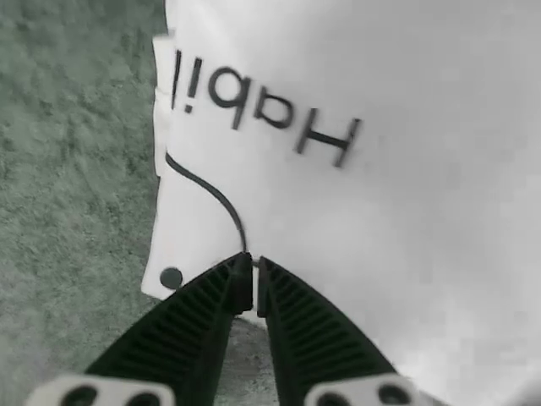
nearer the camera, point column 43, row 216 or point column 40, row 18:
point column 40, row 18
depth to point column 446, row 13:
13.6 centimeters
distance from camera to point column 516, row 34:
13.8 centimeters
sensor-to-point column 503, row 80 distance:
14.6 centimeters
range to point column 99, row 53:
15.1 centimeters
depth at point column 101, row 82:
15.6 centimeters
